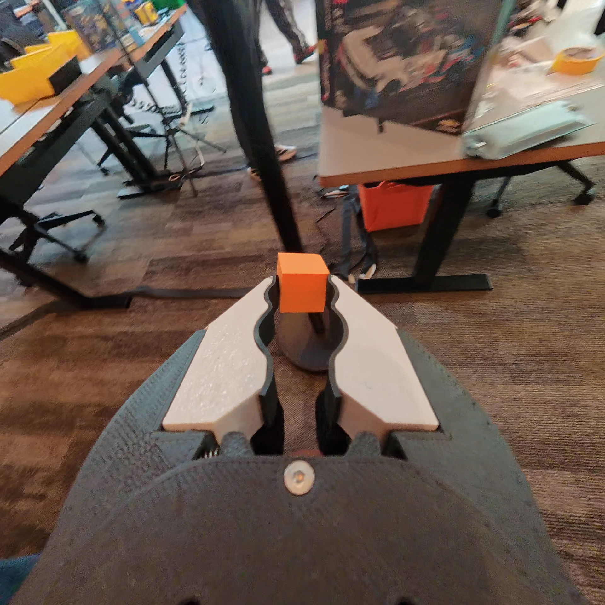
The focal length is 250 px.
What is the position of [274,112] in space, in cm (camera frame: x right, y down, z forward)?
(-25.3, -170.2, 227.5)

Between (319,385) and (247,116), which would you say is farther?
(319,385)

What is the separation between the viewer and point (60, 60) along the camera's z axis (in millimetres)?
1123

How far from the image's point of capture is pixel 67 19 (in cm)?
127.8

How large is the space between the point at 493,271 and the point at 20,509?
2205 mm

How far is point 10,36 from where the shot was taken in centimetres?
161.3

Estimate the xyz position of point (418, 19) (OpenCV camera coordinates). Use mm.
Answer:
(233, -569, 510)

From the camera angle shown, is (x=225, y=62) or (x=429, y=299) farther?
(x=429, y=299)

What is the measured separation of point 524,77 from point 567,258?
0.812 meters

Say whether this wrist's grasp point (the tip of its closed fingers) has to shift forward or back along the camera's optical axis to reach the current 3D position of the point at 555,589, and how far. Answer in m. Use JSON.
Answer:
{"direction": "back", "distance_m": 0.113}

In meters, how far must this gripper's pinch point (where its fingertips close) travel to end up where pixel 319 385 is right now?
0.951

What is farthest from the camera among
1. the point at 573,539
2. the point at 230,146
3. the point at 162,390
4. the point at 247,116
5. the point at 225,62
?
the point at 230,146

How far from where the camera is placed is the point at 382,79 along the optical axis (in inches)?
24.88

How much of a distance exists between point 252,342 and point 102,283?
195.2 centimetres

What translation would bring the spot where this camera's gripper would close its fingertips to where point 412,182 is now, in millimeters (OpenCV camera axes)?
(285, -295, 505)

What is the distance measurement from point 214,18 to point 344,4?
49.5 cm

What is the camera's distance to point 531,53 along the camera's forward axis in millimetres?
706

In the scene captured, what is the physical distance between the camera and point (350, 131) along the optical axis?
2.306 feet

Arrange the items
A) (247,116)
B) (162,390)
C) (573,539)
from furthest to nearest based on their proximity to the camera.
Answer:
(573,539) > (247,116) > (162,390)

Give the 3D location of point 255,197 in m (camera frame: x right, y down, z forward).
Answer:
(-0.321, -0.715, 1.728)

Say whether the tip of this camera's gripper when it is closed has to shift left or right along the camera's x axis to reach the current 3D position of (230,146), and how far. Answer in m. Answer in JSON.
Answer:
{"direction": "left", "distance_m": 0.600}

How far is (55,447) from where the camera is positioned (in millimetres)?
1116

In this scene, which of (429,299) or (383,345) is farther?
(429,299)

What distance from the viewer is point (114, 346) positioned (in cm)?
133.1

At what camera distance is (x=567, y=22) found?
0.780 meters

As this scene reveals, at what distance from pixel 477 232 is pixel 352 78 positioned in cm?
95.8

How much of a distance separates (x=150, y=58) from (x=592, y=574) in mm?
3087
